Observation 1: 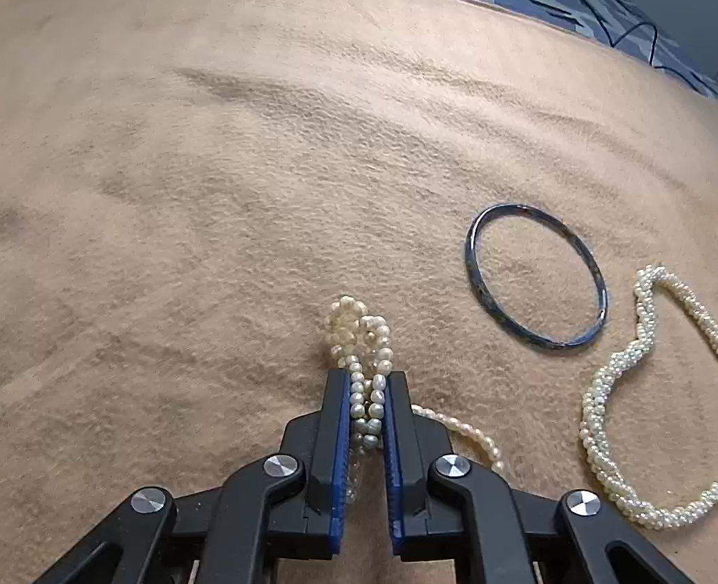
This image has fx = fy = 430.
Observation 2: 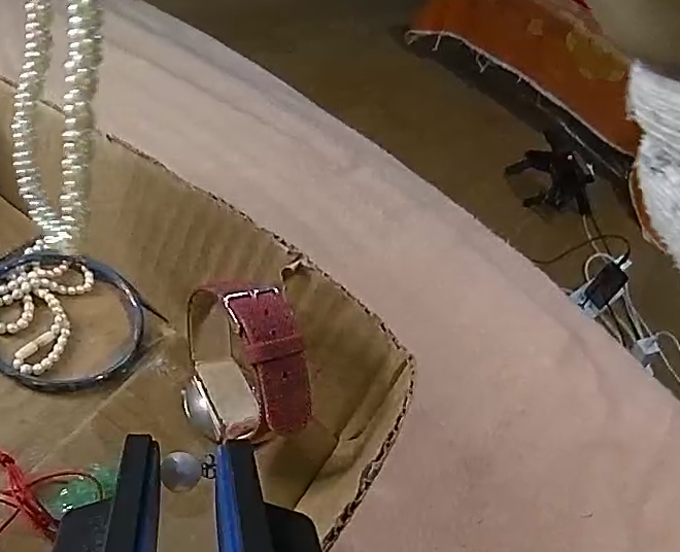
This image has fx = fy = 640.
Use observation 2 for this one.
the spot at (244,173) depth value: 0.37 m
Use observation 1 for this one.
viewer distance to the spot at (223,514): 0.06 m
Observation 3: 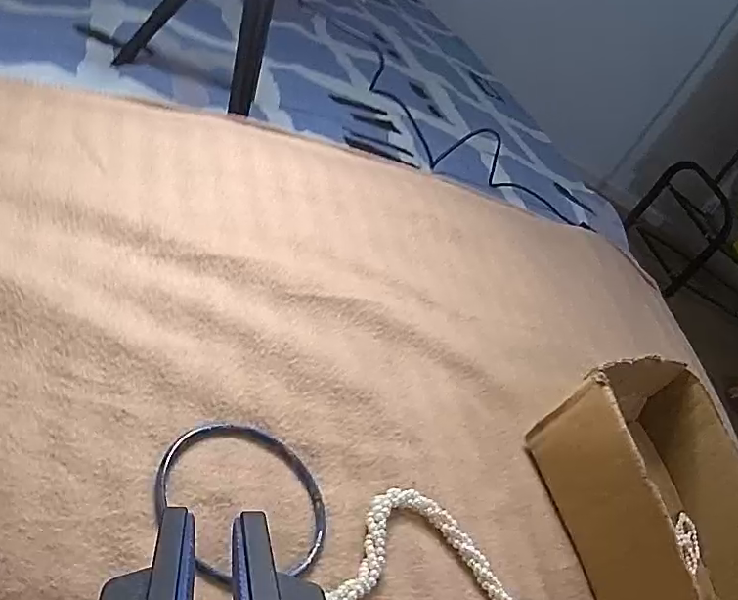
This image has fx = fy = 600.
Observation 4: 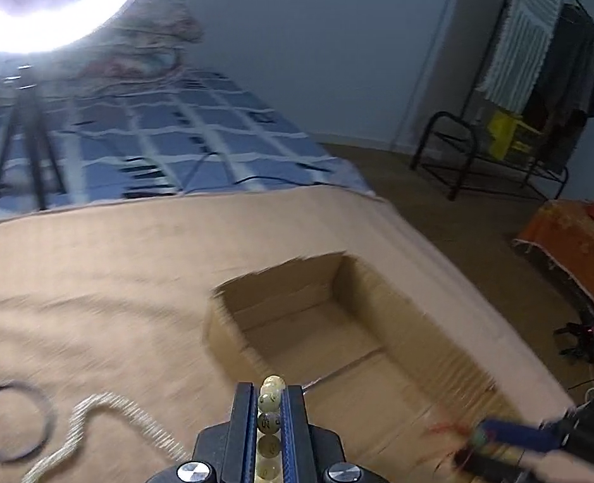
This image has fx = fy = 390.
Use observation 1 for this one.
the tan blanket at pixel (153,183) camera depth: 0.15 m
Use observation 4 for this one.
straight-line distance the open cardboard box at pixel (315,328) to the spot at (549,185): 3.22 m
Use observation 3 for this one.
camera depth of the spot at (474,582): 0.25 m
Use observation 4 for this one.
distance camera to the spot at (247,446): 0.08 m
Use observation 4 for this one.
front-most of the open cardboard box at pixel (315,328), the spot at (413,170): the open cardboard box at pixel (315,328)
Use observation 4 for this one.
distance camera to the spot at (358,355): 0.37 m
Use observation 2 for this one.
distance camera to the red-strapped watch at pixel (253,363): 0.19 m
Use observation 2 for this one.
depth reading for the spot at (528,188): 1.30 m
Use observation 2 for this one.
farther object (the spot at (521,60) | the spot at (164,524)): the spot at (521,60)
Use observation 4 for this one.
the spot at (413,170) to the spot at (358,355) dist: 1.86 m
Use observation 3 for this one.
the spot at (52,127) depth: 0.31 m
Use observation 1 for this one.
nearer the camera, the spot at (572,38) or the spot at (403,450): the spot at (403,450)
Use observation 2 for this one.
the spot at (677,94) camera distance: 0.09 m
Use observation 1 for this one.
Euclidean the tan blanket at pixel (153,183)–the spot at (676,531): 0.26 m
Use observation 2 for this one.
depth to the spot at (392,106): 1.35 m
